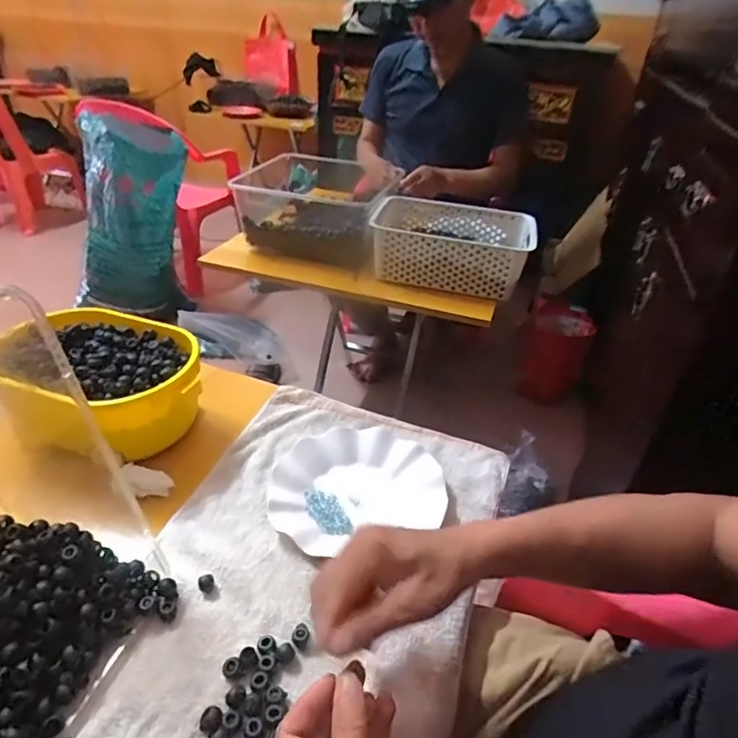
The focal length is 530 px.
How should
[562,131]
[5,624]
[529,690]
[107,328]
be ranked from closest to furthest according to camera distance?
[5,624] < [529,690] < [107,328] < [562,131]

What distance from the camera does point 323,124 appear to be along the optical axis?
2.06 metres

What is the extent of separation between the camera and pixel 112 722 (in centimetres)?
38.6

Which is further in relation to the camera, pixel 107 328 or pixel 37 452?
pixel 107 328

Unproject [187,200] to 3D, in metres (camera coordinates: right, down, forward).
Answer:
(-0.795, -0.736, 2.317)

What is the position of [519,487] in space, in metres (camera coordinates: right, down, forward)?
(0.343, 0.271, 1.210)

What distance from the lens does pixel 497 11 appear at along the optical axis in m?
1.99

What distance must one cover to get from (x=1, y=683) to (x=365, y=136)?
1.51 metres

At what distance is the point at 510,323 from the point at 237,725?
5.375ft

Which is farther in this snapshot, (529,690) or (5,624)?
(529,690)

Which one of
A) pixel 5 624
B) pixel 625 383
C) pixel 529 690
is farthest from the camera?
pixel 625 383

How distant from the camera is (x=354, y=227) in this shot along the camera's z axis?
103.6 centimetres

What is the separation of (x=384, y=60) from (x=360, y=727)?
1.64m

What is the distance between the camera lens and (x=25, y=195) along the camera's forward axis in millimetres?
2401

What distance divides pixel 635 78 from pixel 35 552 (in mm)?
2209

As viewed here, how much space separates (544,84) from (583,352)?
1016 millimetres

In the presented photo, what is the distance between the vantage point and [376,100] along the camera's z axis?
1691mm

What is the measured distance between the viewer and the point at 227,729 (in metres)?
0.38

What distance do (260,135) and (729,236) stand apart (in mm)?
2233

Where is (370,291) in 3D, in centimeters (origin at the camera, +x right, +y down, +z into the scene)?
(0.2, -14.5, 98.6)

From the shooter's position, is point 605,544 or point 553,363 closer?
point 605,544

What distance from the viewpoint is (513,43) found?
1714 mm

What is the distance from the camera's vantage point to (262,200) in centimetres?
104.8
